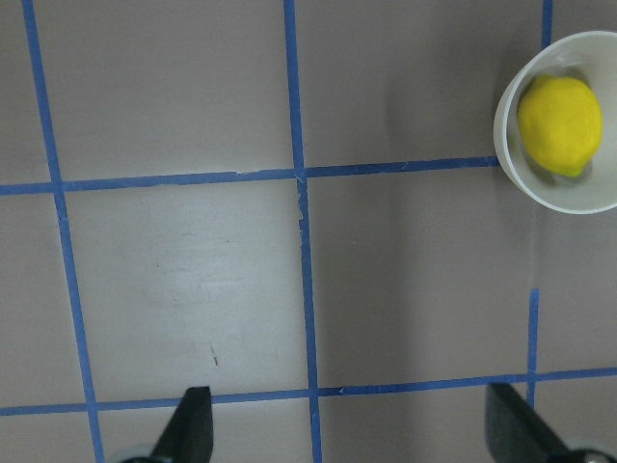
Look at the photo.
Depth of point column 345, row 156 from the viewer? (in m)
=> Around 0.441 m.
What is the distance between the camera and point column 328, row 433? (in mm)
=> Around 497 mm.
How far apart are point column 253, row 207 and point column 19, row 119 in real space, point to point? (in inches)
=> Around 9.3 in.
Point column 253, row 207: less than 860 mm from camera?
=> Yes.
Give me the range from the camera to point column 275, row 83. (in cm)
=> Around 42.7 cm.
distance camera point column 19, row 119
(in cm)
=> Around 42.6 cm.
